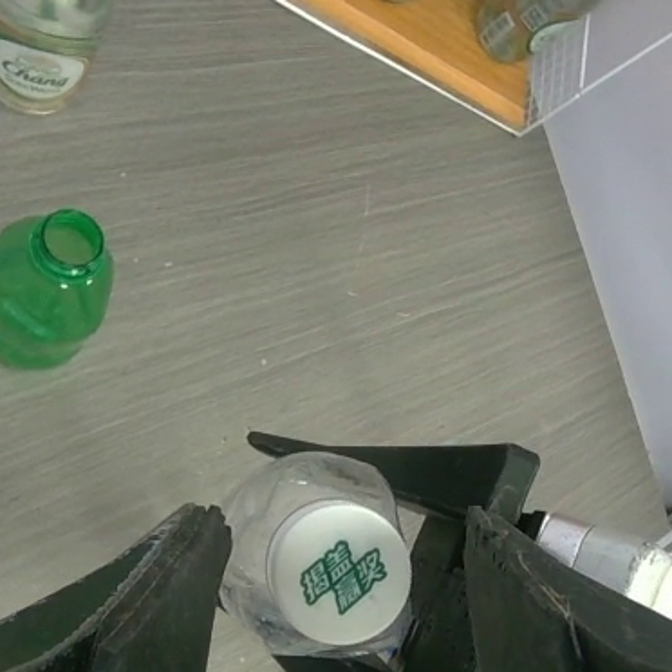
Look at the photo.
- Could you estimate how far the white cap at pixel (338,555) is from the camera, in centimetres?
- The camera is 14.8 cm from the white cap at pixel (338,555).
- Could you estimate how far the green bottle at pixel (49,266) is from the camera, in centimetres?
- The camera is 29.3 cm from the green bottle at pixel (49,266).
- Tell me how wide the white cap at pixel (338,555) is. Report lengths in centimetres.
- Best guess: 3.0 cm.
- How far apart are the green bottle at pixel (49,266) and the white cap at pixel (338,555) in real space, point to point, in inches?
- That's roughly 8.4 in.
